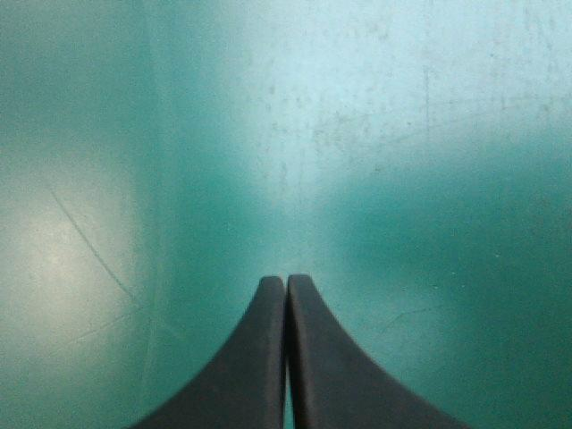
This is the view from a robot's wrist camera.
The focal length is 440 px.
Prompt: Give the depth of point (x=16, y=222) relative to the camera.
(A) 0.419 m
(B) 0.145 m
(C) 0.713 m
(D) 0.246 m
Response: D

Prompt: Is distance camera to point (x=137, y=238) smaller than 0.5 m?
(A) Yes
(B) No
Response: A

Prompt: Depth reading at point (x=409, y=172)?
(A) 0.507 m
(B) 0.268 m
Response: B

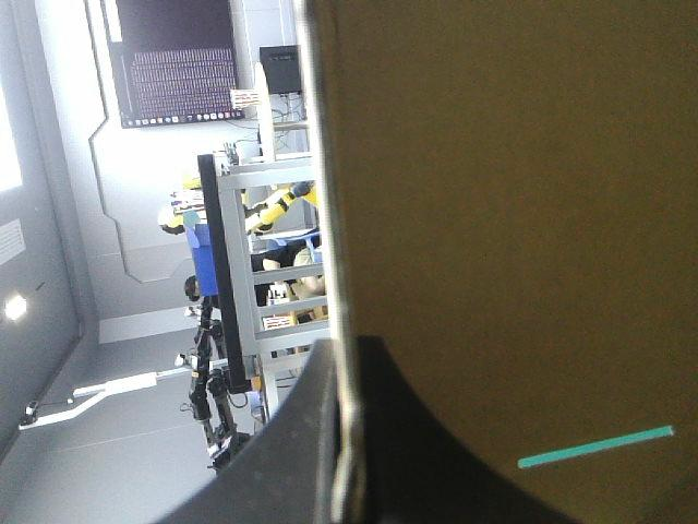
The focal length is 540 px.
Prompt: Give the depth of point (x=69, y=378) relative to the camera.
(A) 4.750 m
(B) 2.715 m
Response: A

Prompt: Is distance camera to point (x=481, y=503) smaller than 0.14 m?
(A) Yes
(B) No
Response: A

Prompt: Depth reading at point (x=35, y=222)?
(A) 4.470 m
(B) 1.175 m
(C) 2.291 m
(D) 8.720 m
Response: A

